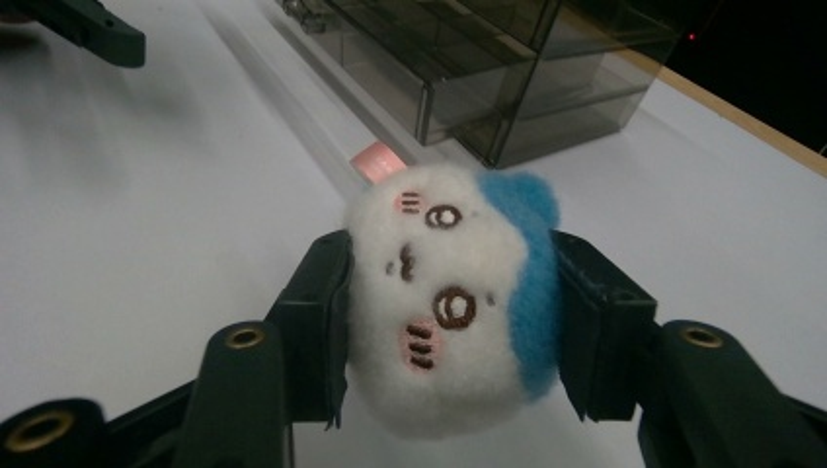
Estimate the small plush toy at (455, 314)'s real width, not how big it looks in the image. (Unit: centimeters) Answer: 4.0 centimeters wide.
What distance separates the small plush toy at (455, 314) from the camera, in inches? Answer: About 3.2 inches.
